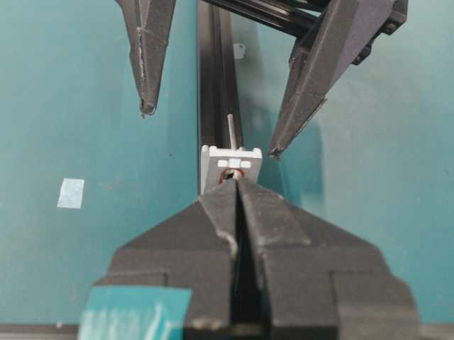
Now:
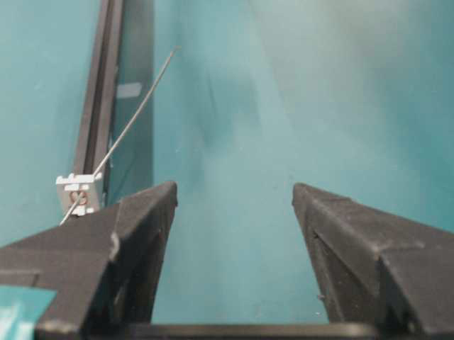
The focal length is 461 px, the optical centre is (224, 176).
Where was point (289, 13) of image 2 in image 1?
out of view
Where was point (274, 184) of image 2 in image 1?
[428, 178]
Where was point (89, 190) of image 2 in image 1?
[251, 169]
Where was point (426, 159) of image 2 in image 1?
out of view
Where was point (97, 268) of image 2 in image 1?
on the gripper
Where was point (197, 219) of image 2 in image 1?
[343, 218]
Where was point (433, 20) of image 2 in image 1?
out of view
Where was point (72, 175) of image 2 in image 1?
[206, 146]
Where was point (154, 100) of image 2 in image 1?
[262, 63]
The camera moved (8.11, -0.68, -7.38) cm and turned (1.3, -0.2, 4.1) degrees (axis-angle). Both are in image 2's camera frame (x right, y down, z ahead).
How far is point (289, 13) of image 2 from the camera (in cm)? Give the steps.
Match in image 1: out of view, so can't triangulate
Depth ≈ 51.0 cm
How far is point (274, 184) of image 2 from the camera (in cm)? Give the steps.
Match in image 1: (428, 178)
Lens distortion: small
Corrected for the turn = (428, 178) rotated by (-1.3, 0.2, -4.1) degrees = (430, 174)
Shift in x = 430 - 274 = 156 px
Pixels from centre = 430 - 224 = 206 px
Depth = (focal length * move right - pixels from centre * move ahead) / shift = (461 * 8.11 - 206 * (-7.38)) / 156 = (3738.71 - (-1520.28)) / 156 = 5258.99 / 156 = 33.7 cm
